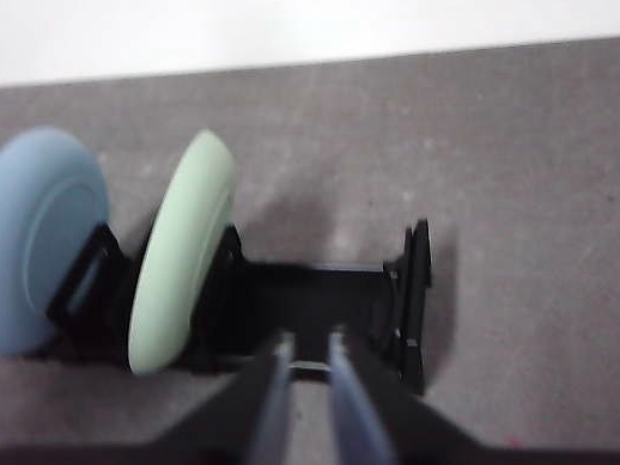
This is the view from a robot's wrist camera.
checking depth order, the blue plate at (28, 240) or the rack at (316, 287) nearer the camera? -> That's the blue plate.
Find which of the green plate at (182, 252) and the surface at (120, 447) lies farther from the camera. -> The green plate at (182, 252), by depth.
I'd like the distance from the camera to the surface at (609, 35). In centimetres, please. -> It's 68.5 cm away.
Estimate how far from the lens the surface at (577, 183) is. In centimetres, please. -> Looks like 52.9 cm.
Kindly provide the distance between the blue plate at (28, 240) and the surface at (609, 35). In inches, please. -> Just about 27.6 in.
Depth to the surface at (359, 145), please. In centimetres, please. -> It's roughly 63.9 cm from the lens.
